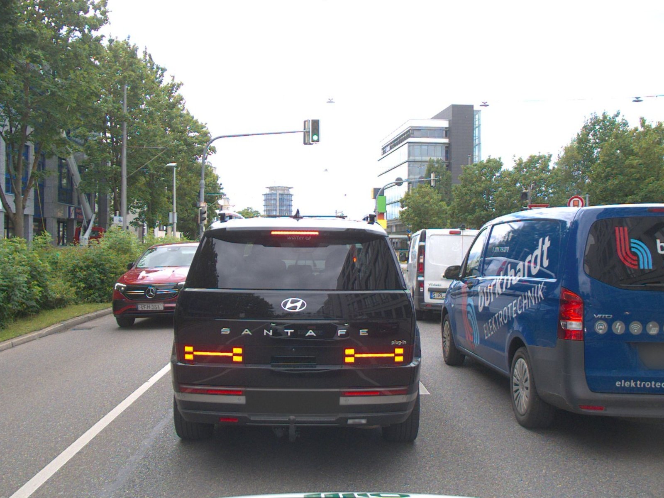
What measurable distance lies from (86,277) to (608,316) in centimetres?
1401

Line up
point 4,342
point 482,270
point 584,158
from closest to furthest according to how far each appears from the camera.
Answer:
point 482,270, point 4,342, point 584,158

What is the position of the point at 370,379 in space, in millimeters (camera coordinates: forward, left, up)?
(4331, -247, -806)

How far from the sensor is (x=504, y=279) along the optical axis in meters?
6.67

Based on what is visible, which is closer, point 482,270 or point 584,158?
point 482,270

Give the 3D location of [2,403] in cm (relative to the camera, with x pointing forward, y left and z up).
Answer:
(678, 336, -149)

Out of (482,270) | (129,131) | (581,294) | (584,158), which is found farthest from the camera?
(584,158)

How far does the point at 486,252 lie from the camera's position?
7.66m

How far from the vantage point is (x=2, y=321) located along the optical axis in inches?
483

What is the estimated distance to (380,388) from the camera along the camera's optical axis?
438 centimetres

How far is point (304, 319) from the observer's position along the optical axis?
429 cm

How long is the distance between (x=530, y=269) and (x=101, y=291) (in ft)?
43.3

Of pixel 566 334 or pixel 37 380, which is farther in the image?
pixel 37 380

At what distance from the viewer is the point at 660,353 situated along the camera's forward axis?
5.05 m

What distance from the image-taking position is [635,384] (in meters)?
4.99

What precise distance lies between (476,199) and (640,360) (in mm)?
61239

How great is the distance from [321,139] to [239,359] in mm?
23595

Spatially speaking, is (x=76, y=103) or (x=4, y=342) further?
(x=76, y=103)

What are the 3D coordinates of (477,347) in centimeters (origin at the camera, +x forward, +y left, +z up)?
(772, -166, -108)

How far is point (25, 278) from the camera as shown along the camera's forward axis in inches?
477

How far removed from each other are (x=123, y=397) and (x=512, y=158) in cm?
5764

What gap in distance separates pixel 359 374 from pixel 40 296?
11.2m

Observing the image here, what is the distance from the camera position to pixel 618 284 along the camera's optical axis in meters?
5.00
